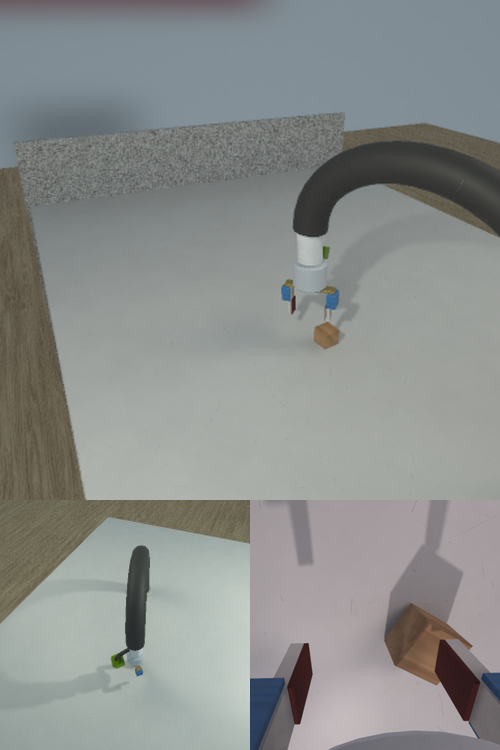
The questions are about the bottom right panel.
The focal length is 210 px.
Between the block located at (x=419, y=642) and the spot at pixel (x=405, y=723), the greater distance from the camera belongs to the spot at pixel (x=405, y=723).
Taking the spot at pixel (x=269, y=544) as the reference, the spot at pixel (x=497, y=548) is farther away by 1.0 in.
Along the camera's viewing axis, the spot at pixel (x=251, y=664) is 5.7 in out.
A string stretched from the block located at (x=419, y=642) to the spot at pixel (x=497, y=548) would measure 3.1 in.
